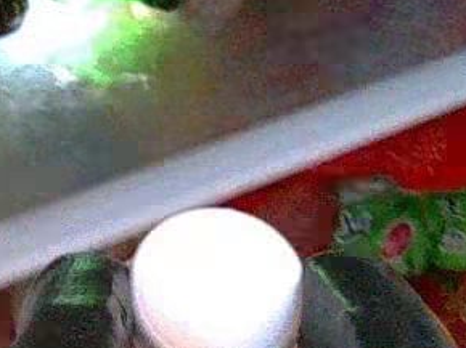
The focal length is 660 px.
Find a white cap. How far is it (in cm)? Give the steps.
Pixel: (216, 275)
Opposite edges: (134, 303), (299, 303)
Size in pixels = 299 - 134 = 165 px
Physical size ≈ 2.3 cm
Distance = focal length · physical size / size in pixels = 660 · 2.3 / 165 = 9.2 cm
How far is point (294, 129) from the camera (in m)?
0.314
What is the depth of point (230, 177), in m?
0.294
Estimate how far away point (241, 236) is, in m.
0.097
